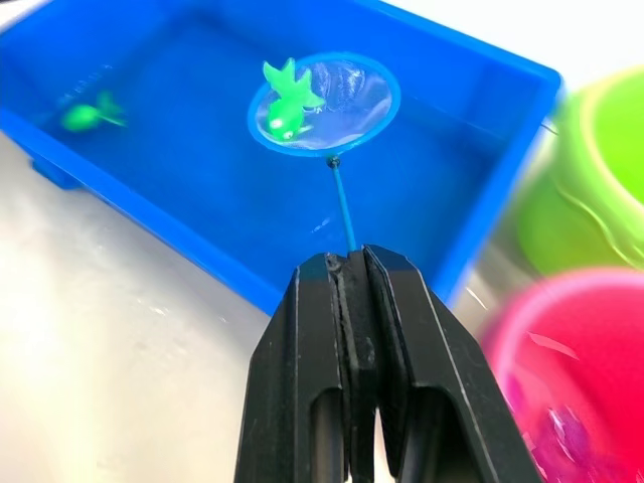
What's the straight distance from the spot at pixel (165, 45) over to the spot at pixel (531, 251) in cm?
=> Approximately 29.9cm.
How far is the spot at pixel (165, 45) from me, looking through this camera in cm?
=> It's roughly 30.1cm from the lens.
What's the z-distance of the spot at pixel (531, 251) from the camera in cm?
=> I'd say 23.0cm.
